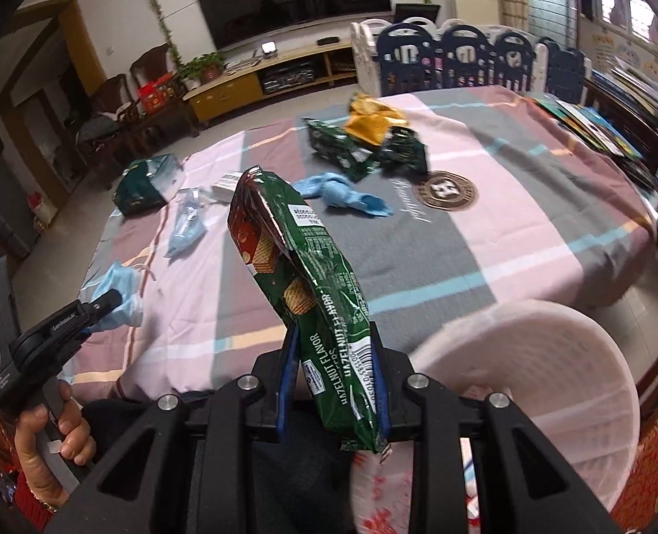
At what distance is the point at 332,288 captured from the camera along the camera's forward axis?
10.0 cm

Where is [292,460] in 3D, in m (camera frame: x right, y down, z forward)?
(-0.029, 0.150, 0.170)

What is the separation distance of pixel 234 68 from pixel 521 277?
255.1 centimetres

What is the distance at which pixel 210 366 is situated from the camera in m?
0.24

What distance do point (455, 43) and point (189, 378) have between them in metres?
1.79

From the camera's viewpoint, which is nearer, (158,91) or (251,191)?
(251,191)

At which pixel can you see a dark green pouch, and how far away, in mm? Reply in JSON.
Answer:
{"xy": [146, 185], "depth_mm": 415}

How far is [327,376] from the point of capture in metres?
0.09

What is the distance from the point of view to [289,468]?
16.4 centimetres

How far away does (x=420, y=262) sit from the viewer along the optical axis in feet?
0.86

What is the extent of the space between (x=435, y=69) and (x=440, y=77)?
0.227 ft

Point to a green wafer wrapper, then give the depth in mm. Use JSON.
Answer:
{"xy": [300, 271], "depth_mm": 98}

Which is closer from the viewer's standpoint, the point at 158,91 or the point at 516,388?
the point at 516,388

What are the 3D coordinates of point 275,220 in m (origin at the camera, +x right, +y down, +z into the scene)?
(-0.021, -0.018, 0.104)

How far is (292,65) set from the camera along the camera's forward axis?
1778 mm

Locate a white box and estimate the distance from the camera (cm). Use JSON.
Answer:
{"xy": [225, 185], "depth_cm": 37.6}

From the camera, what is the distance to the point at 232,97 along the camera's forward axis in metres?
1.85

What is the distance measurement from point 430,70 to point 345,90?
90.9cm

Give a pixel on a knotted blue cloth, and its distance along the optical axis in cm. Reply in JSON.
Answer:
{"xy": [342, 194], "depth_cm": 31.4}

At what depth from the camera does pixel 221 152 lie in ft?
1.71

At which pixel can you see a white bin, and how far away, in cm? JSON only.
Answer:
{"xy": [541, 373], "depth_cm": 22.9}

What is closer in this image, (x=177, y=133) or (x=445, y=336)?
(x=445, y=336)

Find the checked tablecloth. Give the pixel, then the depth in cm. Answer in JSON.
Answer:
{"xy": [515, 223], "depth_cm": 26.2}
